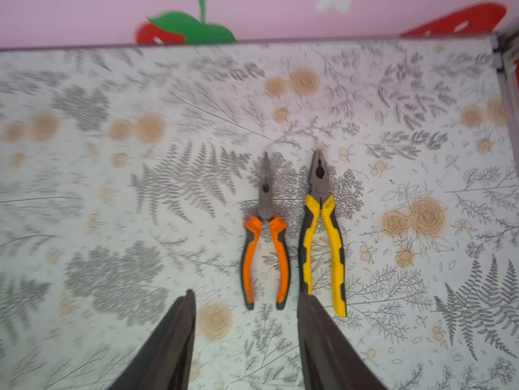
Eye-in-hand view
Prompt: The pliers seen at (264,207): still ahead of the fingertips after they advance 30 centimetres in the direction they face? Answer in JSON.
Response: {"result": false}

Prompt: Is the gripper pointing at the pliers seen at (264,207) tightly enough, meaning within 3 centimetres? Answer in JSON.
Response: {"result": false}

